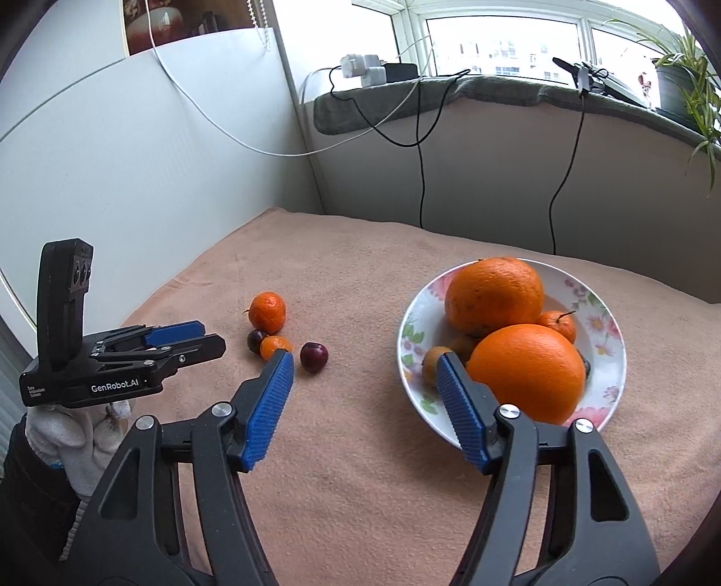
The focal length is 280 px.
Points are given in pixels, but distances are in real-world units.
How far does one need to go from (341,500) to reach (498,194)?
43.7 cm

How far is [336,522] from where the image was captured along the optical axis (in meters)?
0.122

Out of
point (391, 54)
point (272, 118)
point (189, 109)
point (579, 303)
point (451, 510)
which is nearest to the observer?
point (451, 510)

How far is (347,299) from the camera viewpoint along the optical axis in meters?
0.280

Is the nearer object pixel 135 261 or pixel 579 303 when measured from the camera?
pixel 579 303

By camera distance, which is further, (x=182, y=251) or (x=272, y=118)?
(x=272, y=118)

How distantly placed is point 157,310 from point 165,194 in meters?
0.178

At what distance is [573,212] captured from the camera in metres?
0.324

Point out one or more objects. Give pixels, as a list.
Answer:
- plate (606, 324)

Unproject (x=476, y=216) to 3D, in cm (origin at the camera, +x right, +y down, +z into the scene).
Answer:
(19.3, -11.5, 42.9)

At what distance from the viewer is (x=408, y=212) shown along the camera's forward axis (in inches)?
19.88

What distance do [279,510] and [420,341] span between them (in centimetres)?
15.7

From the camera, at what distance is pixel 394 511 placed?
12.2 centimetres

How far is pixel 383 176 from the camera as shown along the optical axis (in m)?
0.488

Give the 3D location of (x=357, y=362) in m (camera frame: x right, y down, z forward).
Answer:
(-0.004, 0.063, 0.220)

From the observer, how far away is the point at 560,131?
0.883 ft

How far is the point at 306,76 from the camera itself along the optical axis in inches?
18.46

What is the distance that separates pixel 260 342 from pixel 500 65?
4.120 feet
